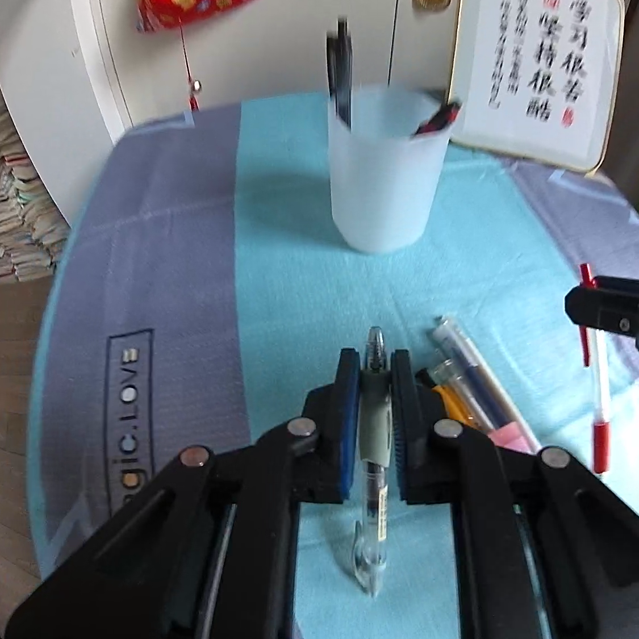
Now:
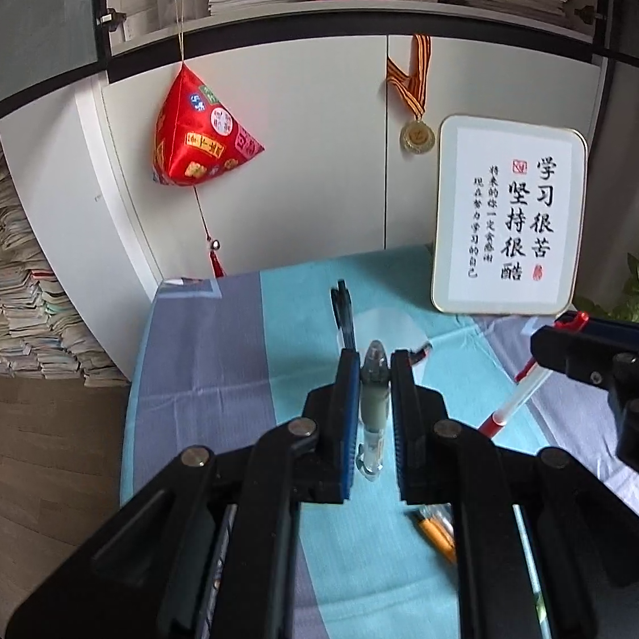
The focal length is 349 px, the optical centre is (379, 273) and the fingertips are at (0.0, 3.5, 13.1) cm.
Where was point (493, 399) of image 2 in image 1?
[521, 241]
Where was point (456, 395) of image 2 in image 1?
[478, 233]
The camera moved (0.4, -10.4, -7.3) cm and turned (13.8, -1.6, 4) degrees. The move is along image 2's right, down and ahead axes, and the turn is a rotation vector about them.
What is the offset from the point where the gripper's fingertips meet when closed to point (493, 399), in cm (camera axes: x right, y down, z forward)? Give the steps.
In image 1: (521, 241)
Lens distortion: too large to triangulate
Depth by eye ≈ 33.9 cm
Right of the camera ≈ 12.0 cm
Down from the camera ≈ 13.4 cm
Offset = (right, down, depth) - fingertips = (12.0, 13.4, 33.9) - (0.0, 3.5, 13.1) = (12.0, 9.9, 20.8) cm
Between the fingers? no
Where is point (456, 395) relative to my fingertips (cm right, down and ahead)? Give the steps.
In image 1: (478, 233)
Lens distortion: too large to triangulate
Depth by eye ≈ 34.4 cm
Right of the camera ≈ 8.1 cm
Down from the camera ≈ 12.9 cm
Offset = (right, down, depth) - fingertips = (8.1, 12.9, 34.4) - (0.0, 3.5, 13.1) = (8.1, 9.4, 21.3) cm
Between the fingers? no
